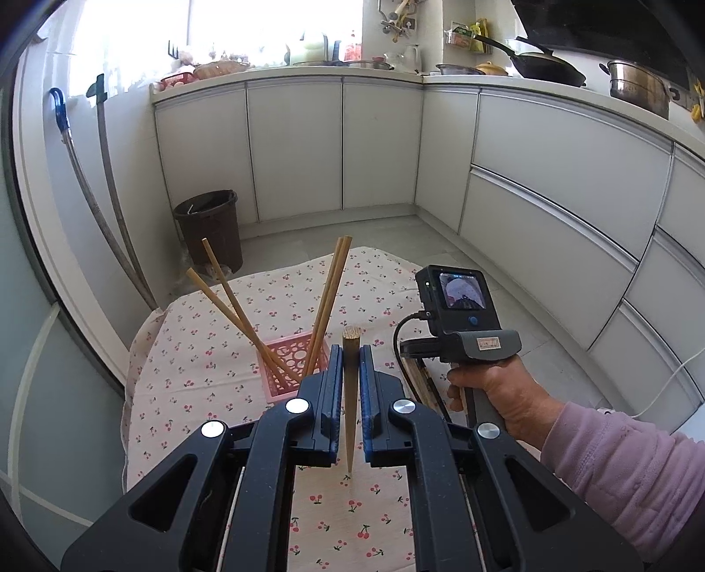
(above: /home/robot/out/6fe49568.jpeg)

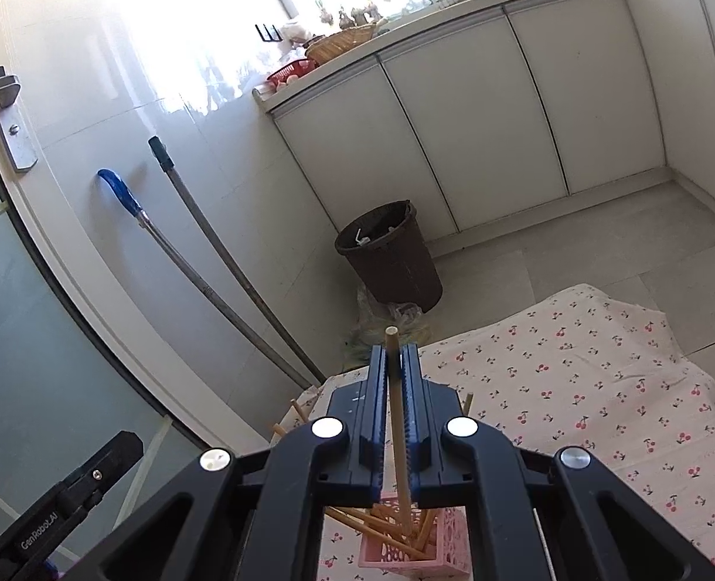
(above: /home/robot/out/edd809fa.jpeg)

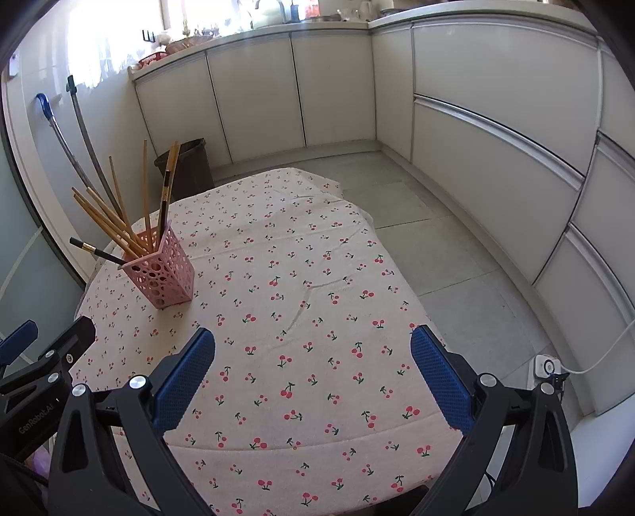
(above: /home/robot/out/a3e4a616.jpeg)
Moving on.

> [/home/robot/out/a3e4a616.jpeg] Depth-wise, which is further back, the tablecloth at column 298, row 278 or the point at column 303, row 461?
The tablecloth at column 298, row 278
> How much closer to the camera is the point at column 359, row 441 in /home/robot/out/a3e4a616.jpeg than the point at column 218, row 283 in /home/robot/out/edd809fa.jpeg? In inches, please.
22.1 inches
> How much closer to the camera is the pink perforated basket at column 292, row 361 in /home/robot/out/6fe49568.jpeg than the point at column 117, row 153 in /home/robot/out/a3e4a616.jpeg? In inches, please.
14.6 inches
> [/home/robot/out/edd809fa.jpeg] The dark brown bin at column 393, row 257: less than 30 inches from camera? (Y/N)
N
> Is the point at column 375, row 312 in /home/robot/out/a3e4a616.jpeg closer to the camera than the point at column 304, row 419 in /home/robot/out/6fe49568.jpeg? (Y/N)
N
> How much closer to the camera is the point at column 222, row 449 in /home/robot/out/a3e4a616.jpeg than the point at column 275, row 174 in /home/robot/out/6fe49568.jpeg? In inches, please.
34.9 inches
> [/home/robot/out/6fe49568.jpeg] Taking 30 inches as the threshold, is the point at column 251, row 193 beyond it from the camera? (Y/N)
Y
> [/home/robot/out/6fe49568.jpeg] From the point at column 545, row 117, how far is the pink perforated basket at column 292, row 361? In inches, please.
35.1 inches
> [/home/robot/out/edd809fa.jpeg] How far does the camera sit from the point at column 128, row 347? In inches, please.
16.0 inches
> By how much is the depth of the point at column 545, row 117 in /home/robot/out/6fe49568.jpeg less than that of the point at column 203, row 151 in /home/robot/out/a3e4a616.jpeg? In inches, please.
15.6 inches
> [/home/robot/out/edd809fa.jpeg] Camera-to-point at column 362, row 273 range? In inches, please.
41.4 inches
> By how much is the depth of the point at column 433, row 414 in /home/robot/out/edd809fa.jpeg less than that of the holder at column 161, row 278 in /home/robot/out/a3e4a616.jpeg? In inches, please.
8.0 inches
